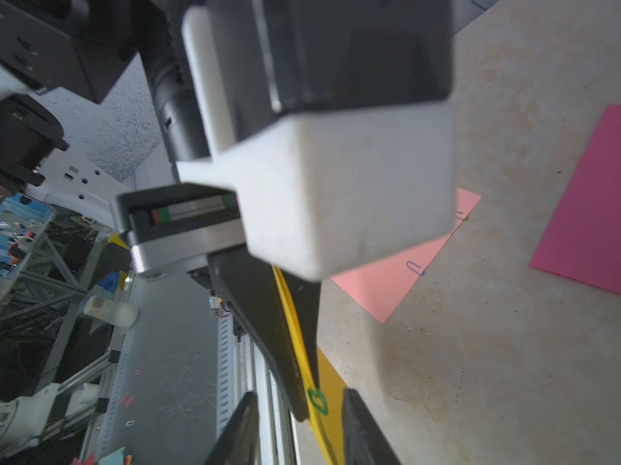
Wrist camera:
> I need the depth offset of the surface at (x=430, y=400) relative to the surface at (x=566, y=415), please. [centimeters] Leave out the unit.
5.3
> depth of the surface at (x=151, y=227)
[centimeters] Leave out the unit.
8.1
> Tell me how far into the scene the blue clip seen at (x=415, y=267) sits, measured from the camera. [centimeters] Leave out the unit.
35.2
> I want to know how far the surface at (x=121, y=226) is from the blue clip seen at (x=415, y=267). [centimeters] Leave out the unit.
34.1
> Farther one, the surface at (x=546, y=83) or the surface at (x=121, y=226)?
surface at (x=546, y=83)
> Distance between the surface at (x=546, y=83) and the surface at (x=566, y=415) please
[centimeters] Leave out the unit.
38.2
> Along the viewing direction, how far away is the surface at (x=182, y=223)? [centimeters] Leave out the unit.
8.4
